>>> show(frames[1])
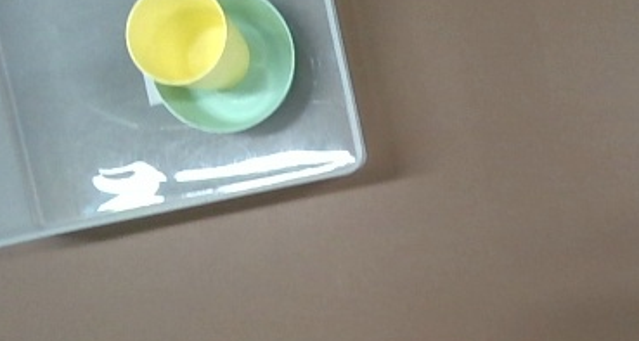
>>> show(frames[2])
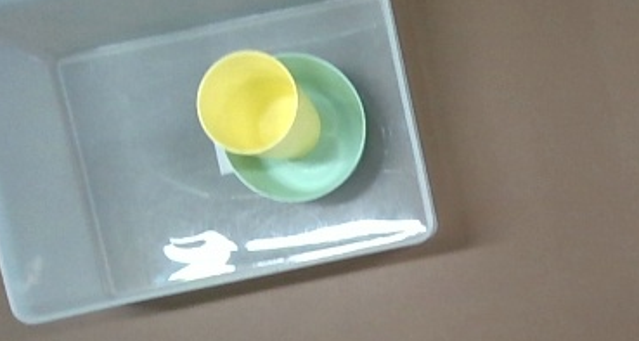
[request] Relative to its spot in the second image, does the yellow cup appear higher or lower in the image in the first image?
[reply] Higher
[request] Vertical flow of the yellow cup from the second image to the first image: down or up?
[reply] Up
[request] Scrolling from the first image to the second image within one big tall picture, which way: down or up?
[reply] Up
